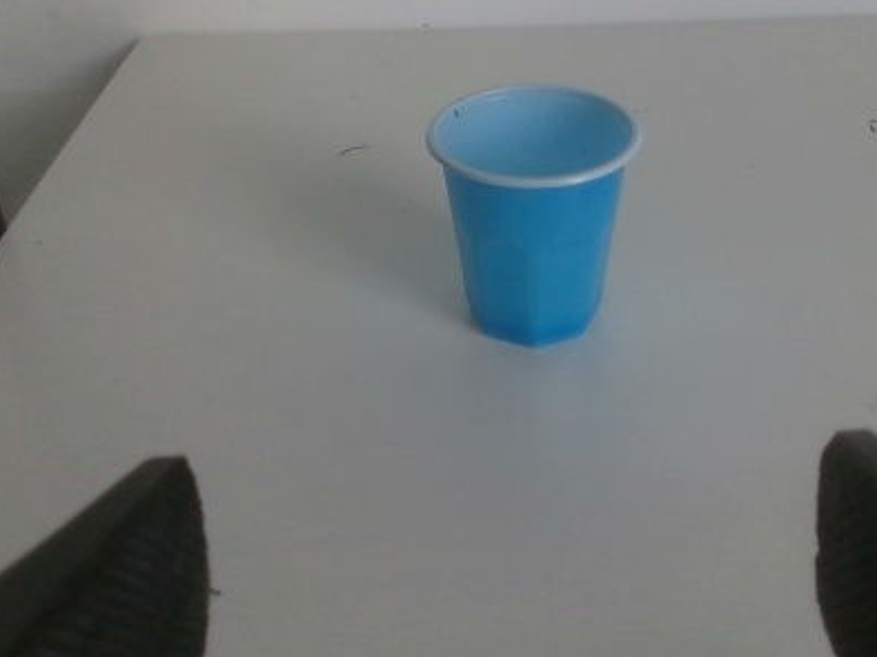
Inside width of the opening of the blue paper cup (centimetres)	6.5
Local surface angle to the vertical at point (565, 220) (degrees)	9
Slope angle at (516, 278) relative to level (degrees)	78
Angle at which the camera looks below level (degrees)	38
